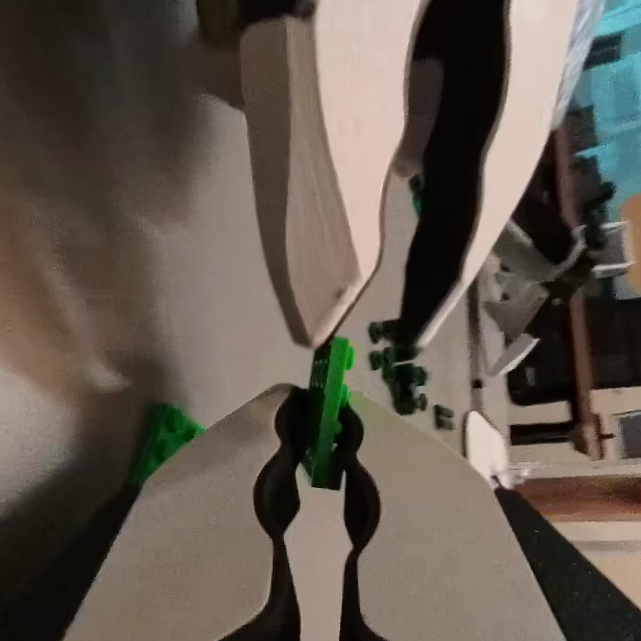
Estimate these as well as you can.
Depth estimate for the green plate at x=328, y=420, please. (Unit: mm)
It's about 114 millimeters away.
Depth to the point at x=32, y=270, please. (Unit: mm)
About 110 millimeters from the camera.
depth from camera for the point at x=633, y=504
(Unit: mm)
Estimated at 2114 millimeters.
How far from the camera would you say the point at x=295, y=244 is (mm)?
Estimated at 104 millimeters.
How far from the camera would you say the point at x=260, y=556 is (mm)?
I'd estimate 75 millimeters.
